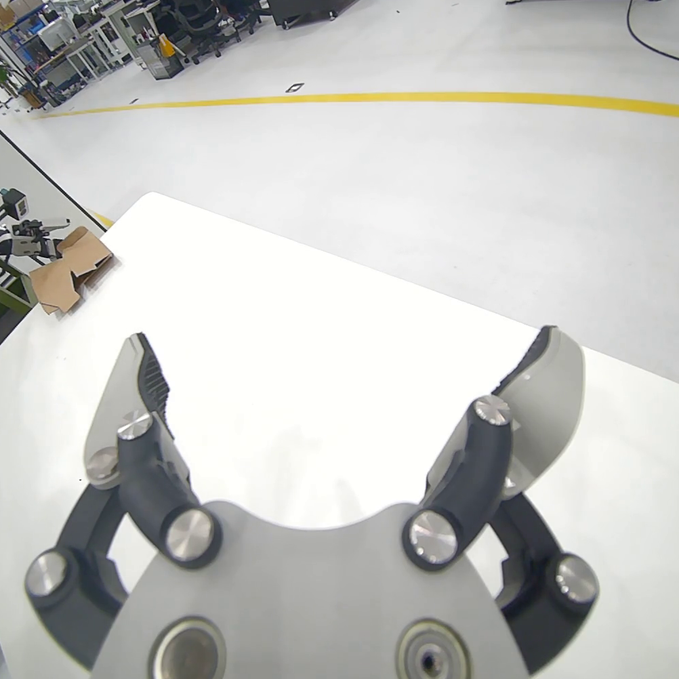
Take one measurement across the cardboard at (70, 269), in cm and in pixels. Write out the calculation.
Real size ≈ 15.1 cm
Opposite edges: (40, 301), (99, 241)
Size in pixels = √((99 - 40)² + (301 - 241)²) = 84 px
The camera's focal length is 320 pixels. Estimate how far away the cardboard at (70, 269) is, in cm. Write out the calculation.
Distance from the camera = focal length · real size / size in pixels = 320 · 15.1 / 84 = 57.5 cm
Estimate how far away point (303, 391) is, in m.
0.336
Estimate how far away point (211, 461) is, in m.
0.330
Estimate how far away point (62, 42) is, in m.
2.806
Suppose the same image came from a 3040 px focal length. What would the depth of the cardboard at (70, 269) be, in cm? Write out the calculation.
Distance from the camera = focal length · real size / size in pixels = 3040 · 15.1 / 84 = 546.5 cm
